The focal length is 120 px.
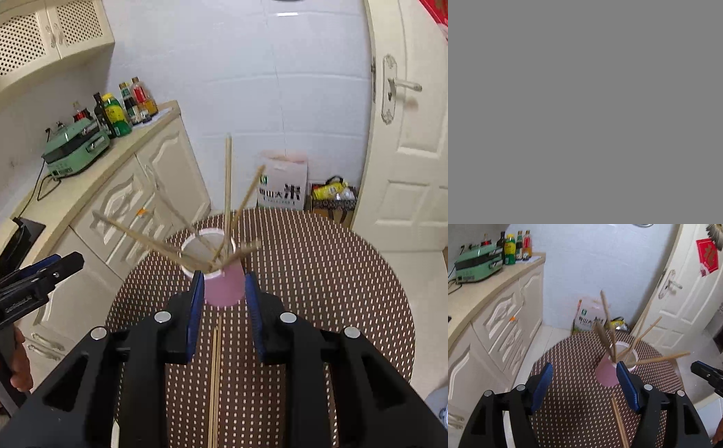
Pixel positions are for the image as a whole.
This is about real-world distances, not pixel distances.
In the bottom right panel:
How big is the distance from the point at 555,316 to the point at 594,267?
66.3cm

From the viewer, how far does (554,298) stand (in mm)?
1102

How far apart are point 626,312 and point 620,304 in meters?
0.119

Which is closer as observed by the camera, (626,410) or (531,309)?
(626,410)

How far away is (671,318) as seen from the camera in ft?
2.888

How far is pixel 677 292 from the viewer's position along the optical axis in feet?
2.266

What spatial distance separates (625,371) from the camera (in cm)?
9.3

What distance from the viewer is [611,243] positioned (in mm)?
700

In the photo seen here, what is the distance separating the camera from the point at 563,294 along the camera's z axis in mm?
1067

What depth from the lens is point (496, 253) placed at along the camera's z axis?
388 mm

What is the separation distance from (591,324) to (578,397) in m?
0.836

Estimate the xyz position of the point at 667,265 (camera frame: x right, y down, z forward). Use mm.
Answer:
(554, -466, 566)

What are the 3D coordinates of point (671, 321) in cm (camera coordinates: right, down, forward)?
(79.5, -13.1, 90.1)

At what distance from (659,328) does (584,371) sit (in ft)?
3.105

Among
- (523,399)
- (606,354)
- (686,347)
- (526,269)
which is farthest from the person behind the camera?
(686,347)

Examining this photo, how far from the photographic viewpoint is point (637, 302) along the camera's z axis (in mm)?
1045

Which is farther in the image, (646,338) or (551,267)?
(646,338)
